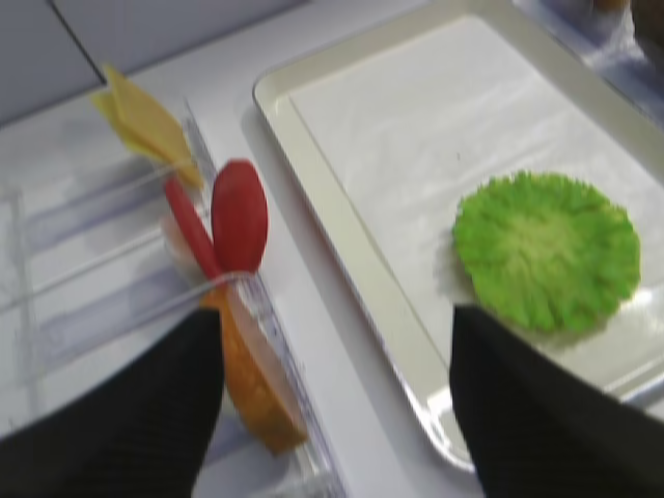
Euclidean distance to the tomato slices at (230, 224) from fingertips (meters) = 0.242
